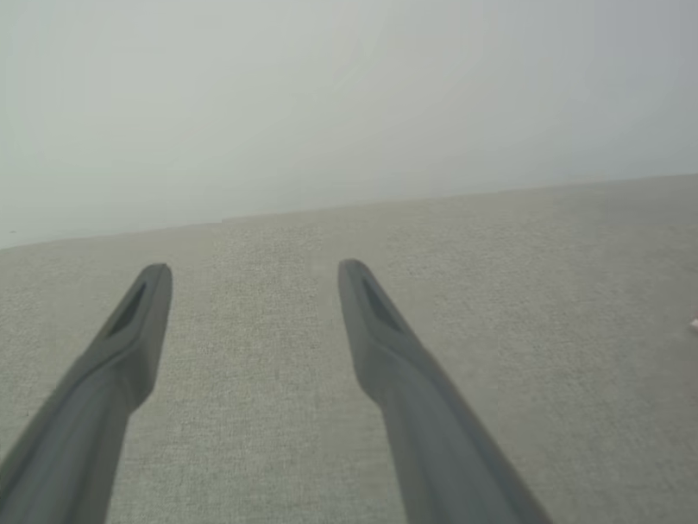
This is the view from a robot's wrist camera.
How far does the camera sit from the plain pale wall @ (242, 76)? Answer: 528 millimetres
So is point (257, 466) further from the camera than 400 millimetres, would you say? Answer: no
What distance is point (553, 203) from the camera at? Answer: 439 millimetres
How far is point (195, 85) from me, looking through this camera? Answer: 523 millimetres
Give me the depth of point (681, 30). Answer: 604 millimetres
